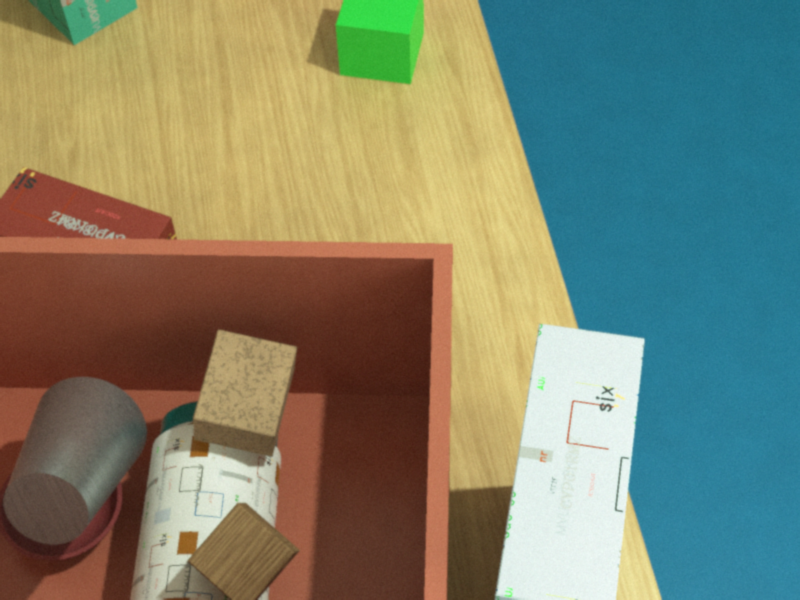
| the block at column 243, row 554 range from camera (cm) | 80.1 |
| camera depth of the spot at pixel column 707, row 592 (cm) | 167.4 |
| which nearer the cube at column 380, row 38 or the cup at column 73, row 458 | cup |
| proximity winner the spot at pixel column 239, row 522 vs the spot at pixel column 184, row 51 | spot at pixel column 239, row 522 |
| d(the cube at column 380, row 38, the box at column 244, row 393) (cm) | 37.7 |
| the spot at pixel column 616, row 379 to the cup at column 73, row 458 straight line (cm) | 32.8 |
| far object the spot at pixel column 120, row 442 vs the spot at pixel column 664, row 361 | spot at pixel column 664, row 361 |
| measured depth of the box at column 244, row 393 (cm) | 86.7 |
